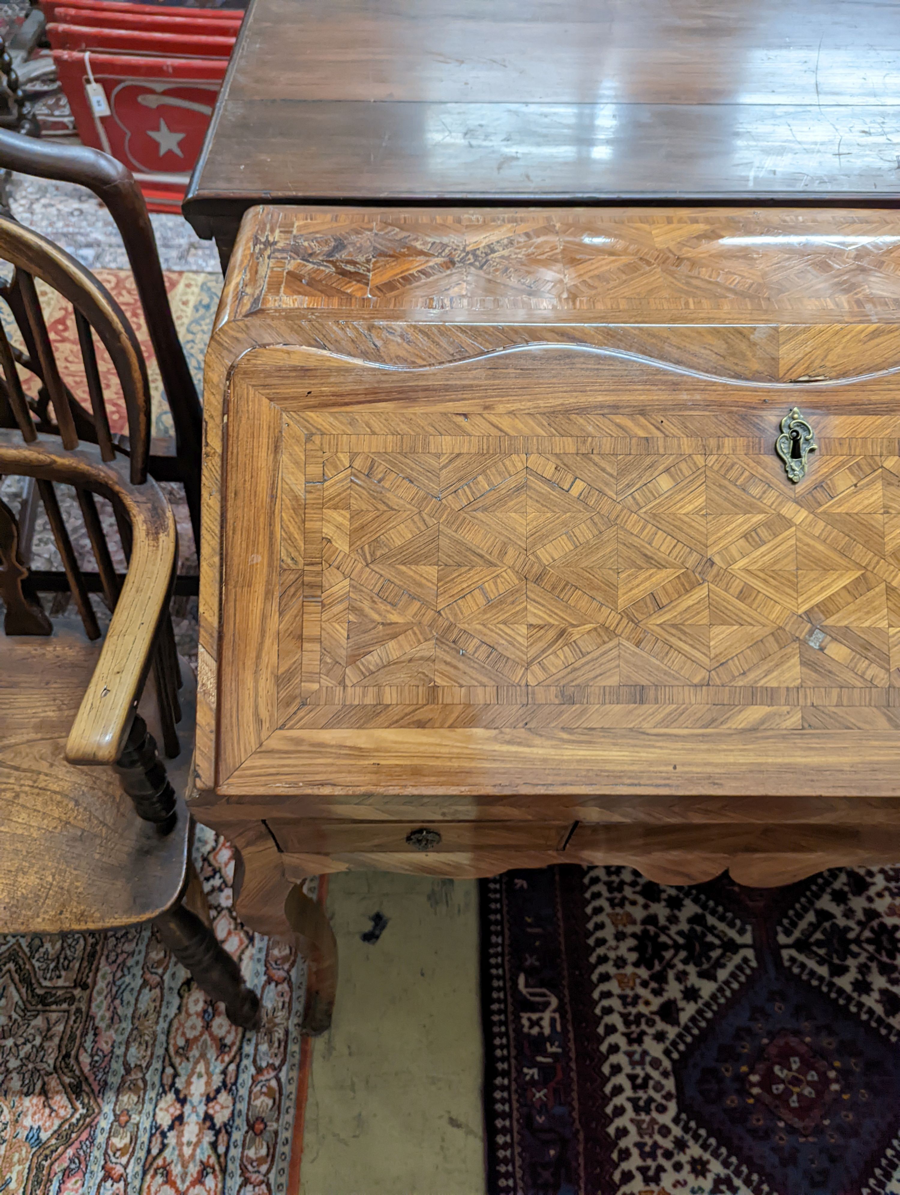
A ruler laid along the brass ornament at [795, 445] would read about 73 mm.
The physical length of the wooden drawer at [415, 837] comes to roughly 279 mm.
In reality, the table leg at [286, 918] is 67 mm wide.
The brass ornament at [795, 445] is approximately 40 mm in width.
